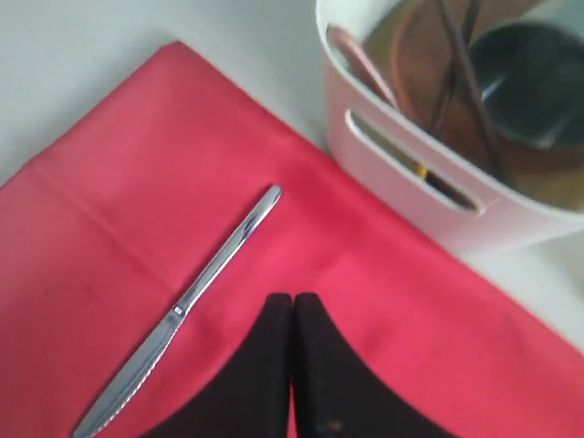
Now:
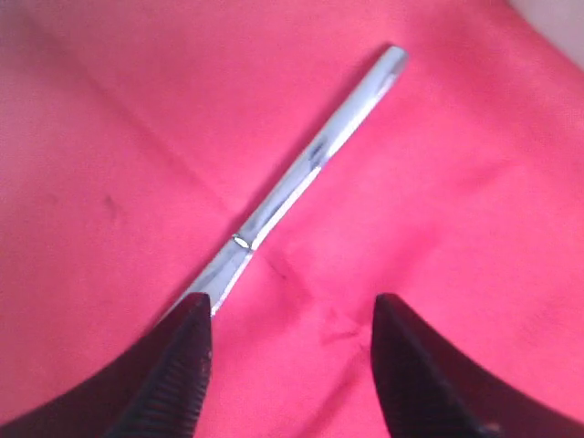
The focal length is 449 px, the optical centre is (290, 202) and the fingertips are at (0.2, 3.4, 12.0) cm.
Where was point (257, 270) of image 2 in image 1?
[189, 328]
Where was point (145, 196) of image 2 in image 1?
[113, 285]
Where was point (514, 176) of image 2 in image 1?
[348, 258]
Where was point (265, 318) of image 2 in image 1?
[194, 359]
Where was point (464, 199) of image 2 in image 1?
[320, 274]
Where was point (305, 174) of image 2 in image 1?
[222, 262]
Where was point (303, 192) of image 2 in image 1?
[219, 275]
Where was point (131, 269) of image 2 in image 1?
[101, 335]
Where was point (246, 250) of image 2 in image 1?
[181, 315]
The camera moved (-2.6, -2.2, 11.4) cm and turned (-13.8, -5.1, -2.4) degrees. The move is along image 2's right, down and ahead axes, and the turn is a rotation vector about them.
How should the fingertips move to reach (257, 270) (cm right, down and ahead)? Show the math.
Same point in image 1: (189, 328)
Lens distortion: small
Corrected for the turn = (189, 328) rotated by (13.8, 5.1, 2.4) degrees = (231, 212)
Disparity in y = 212 - 270 = -58 px
Pixels from centre = 212 - 202 = 10 px
Depth = (focal length * move down - pixels from centre * move ahead) / disparity = (449 * (-2.2) - 10 * 11.4) / (-58) = (-987.8 - 114) / (-58) = -1101.8 / (-58) = 19.0 cm
Right of the camera = (x - centre x) * depth / focal length = (257 - 290) * 19.0 / 449 = -1.4 cm
Down from the camera = (y - centre y) * depth / focal length = (270 - 202) * 19.0 / 449 = 2.9 cm
Offset = (right, down, depth) - fingertips = (-1.4, 2.9, 19.0) - (0.2, 3.4, 12.0) = (-1.6, -0.5, 7.0) cm
Would closing now pinch that exact spot? no
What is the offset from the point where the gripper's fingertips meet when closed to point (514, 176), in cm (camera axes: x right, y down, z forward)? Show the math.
Same point in image 1: (348, 258)
Lens distortion: small
Corrected for the turn = (348, 258) rotated by (13.8, 5.1, 2.4) degrees = (389, 153)
Disparity in x = 389 - 514 = -125 px
Pixels from centre = 389 - 290 = 99 px
Depth = (focal length * move right - pixels from centre * move ahead) / disparity = (449 * (-2.6) - 99 * 11.4) / (-125) = (-1167.4 - 1128.6) / (-125) = -2296 / (-125) = 18.4 cm
Right of the camera = (x - centre x) * depth / focal length = (514 - 290) * 18.4 / 449 = 9.2 cm
Down from the camera = (y - centre y) * depth / focal length = (176 - 202) * 18.4 / 449 = -1.1 cm
Offset = (right, down, depth) - fingertips = (9.2, -1.1, 18.4) - (0.2, 3.4, 12.0) = (9.0, -4.5, 6.4) cm
Would closing now pinch that exact spot? no
